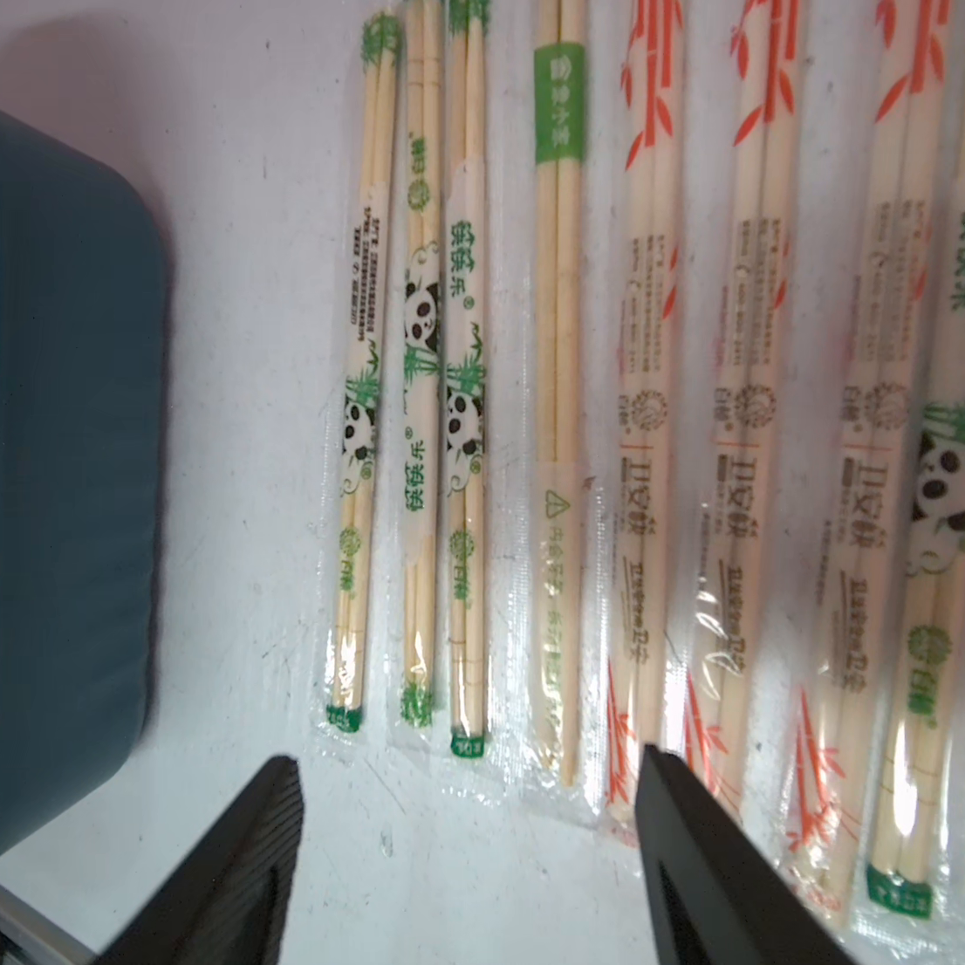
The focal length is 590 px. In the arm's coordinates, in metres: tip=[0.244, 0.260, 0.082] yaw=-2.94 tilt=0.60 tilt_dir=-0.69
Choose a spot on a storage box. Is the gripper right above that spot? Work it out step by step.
Storage box: pixel (66, 386)
Where the gripper would land: (585, 654)
Error right in the picture ≈ -0.144 m
Error up in the picture ≈ 0.067 m
Picture right, in the arm's axes = (cos(yaw), sin(yaw)) = (cos(-2.94), sin(-2.94)) = (-0.980, -0.200)
Picture up, in the arm's axes = (-sin(yaw), cos(yaw)) = (0.200, -0.980)
Move = error right × picture right + error up × picture up = -0.144 × (-0.980, -0.200) + 0.067 × (0.200, -0.980) = (0.155, -0.037) m
New position = tip + move = (0.244, 0.260) + (0.155, -0.037) = (0.399, 0.223) m
Distance to move = √(0.155² + (-0.037)²) = 0.159 m
Lined up (within 0.02 m)? 0.159 ≥ 0.02, so no
